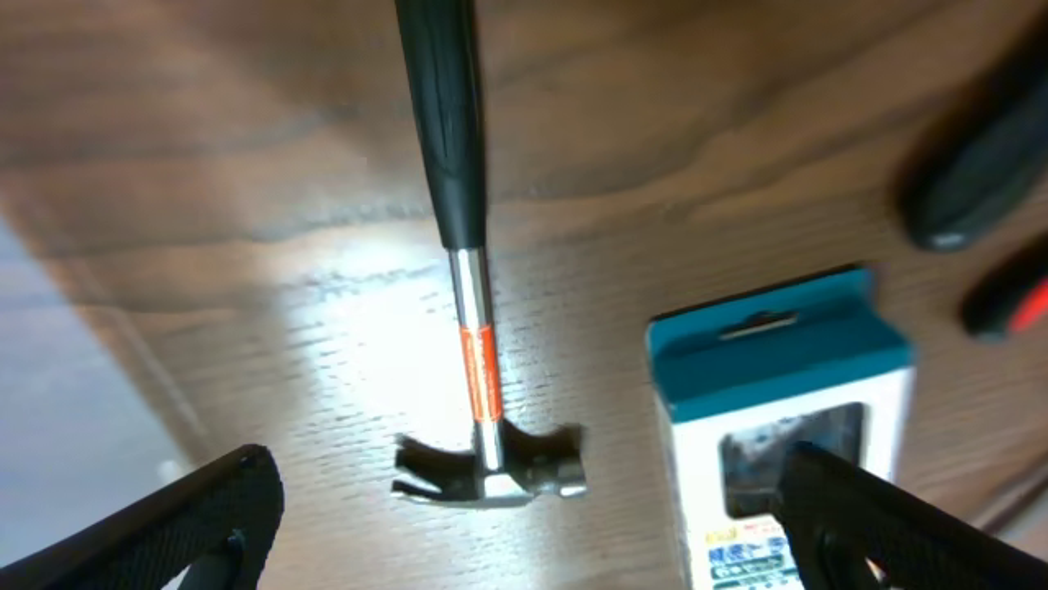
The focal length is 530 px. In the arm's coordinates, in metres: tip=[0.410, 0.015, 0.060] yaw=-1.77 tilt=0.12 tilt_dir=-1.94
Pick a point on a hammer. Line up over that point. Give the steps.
Hammer: at (521, 466)
Going straight down, the gripper lands at: (492, 314)
Gap right in the picture ≈ 0.010 m
Gap up in the picture ≈ -0.062 m
Picture right, in the arm's axes = (cos(yaw), sin(yaw)) = (cos(-1.77), sin(-1.77)) = (-0.198, -0.980)
Picture up, in the arm's axes = (-sin(yaw), cos(yaw)) = (0.980, -0.198)
Move = gap right × picture right + gap up × picture up = 0.010 × (-0.198, -0.980) + (-0.062) × (0.980, -0.198) = (-0.063, 0.002) m
Target = tip + move = (0.410, 0.015) + (-0.063, 0.002) = (0.347, 0.017) m
Distance to move = √((-0.063)² + 0.002²) = 0.063 m
Already lined up (within 0.02 m)? 0.063 ≥ 0.02, so no
